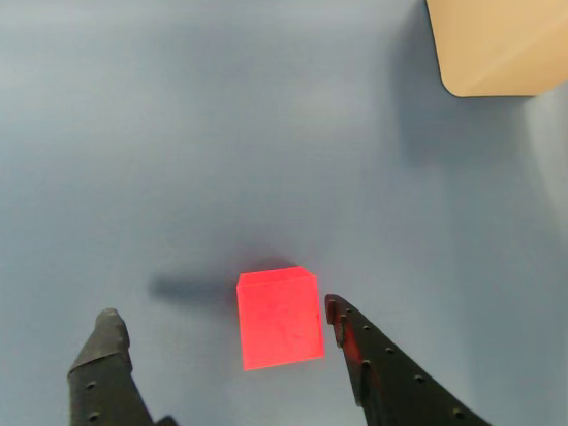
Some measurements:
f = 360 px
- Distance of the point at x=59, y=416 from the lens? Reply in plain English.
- Relative to the camera, the point at x=59, y=416 sits at a depth of 17.0 centimetres.
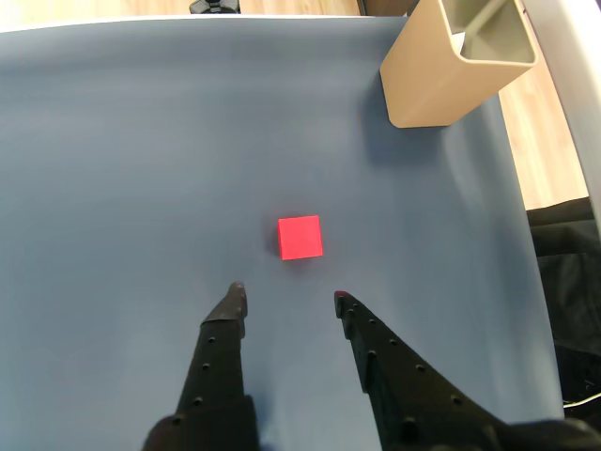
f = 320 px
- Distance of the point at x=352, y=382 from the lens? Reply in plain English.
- Relative to the camera, the point at x=352, y=382 sits at a depth of 27.5 centimetres.
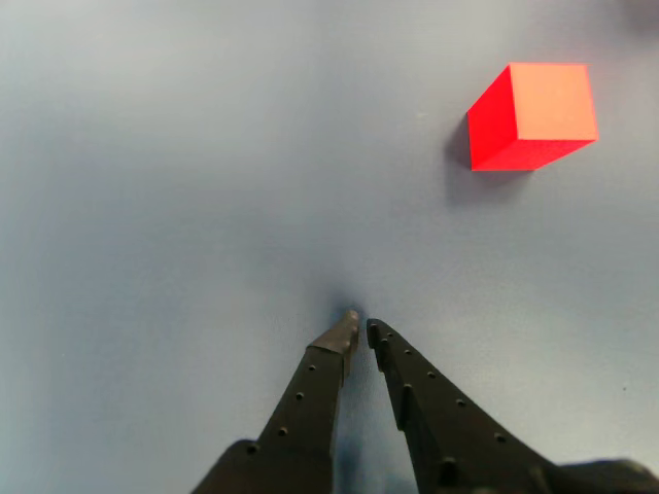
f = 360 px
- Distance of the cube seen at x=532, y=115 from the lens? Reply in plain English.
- Relative to the camera, the cube seen at x=532, y=115 sits at a depth of 12.3 centimetres.
